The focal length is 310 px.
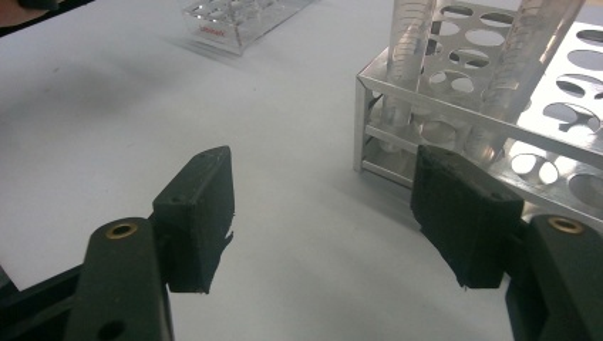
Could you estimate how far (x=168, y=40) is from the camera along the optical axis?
0.352 metres

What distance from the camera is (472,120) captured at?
130 millimetres

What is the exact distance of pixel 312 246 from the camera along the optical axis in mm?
174

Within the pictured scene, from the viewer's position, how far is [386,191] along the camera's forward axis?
0.193 metres

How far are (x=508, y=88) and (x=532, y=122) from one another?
0.053ft

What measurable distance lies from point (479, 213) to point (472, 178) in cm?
1.1

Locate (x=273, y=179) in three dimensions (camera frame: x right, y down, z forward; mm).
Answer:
(-18, 6, 207)

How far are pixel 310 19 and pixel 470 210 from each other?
0.336 m

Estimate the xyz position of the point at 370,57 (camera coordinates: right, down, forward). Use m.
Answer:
(0.066, -0.108, 0.292)

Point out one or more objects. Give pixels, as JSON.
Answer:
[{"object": "clear rack", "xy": [235, 17]}]

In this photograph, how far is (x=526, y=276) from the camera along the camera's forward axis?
6.5cm

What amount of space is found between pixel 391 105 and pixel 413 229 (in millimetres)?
71

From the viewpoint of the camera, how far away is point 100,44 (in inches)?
14.19

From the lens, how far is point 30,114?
283 mm

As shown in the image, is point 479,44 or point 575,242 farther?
point 479,44

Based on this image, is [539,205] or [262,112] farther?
[262,112]

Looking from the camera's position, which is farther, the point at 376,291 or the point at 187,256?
the point at 376,291

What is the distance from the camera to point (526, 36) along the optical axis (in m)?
0.106
